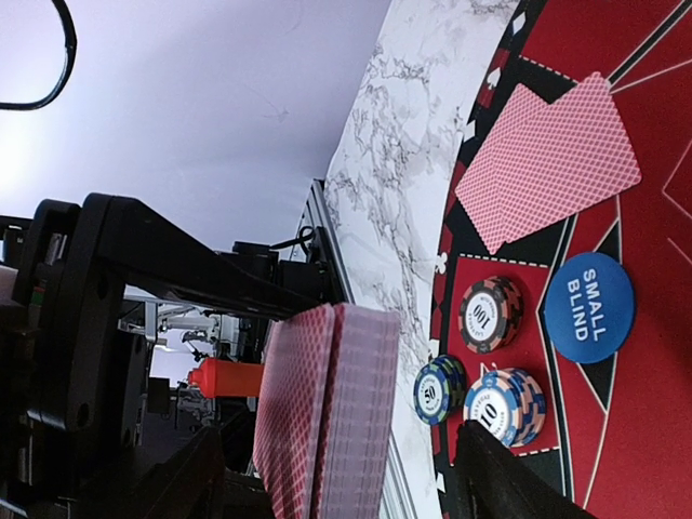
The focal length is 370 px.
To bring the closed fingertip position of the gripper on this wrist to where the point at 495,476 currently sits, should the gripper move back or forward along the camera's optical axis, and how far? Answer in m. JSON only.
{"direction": "back", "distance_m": 0.027}

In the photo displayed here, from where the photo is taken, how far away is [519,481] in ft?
0.20

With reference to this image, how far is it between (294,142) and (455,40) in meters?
0.36

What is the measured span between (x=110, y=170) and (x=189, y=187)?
15.0cm

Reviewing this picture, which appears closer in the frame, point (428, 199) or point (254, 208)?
point (428, 199)

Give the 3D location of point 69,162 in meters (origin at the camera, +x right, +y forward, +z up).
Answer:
(-0.472, 0.528, 0.166)

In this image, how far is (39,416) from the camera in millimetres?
73

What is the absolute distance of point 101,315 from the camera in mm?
96

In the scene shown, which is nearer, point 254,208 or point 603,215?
point 603,215

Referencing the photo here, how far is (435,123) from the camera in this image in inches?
11.22

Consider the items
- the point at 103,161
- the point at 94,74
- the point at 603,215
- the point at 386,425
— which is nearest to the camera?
the point at 386,425

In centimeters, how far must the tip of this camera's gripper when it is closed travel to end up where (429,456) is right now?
17.5

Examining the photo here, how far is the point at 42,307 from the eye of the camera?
8.1 cm

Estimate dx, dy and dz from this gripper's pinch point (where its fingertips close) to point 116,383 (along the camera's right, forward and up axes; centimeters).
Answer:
(-8.5, 2.6, 0.4)

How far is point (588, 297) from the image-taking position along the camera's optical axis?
13.6 cm

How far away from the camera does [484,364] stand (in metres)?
0.20

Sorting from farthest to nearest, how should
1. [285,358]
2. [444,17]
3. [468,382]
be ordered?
[444,17], [468,382], [285,358]

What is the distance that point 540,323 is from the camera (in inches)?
6.51

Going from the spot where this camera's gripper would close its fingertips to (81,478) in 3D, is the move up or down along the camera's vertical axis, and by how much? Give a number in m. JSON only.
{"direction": "down", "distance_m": 0.019}

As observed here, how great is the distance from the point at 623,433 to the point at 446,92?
264 mm

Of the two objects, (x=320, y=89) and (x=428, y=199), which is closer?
(x=428, y=199)

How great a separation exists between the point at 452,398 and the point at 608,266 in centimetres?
12.0

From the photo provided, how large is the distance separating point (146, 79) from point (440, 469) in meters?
0.59

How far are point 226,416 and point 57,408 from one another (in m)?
3.25

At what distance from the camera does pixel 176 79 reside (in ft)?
1.55

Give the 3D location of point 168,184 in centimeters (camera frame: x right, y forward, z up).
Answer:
(-29.6, 60.2, 12.7)

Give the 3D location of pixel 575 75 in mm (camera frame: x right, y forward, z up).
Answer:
(124, 150, 94)
